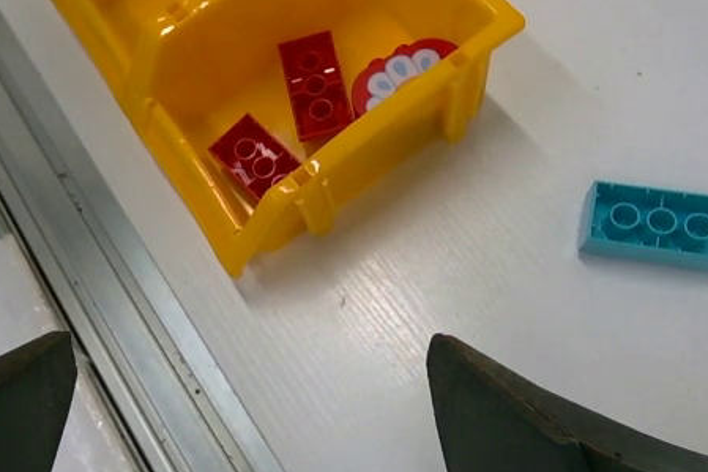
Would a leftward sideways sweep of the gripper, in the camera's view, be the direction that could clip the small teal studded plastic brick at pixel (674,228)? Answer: No.
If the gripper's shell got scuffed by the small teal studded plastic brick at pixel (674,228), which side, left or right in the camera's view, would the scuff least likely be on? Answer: Left.
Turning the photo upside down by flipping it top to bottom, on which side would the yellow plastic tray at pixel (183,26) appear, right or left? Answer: Left.
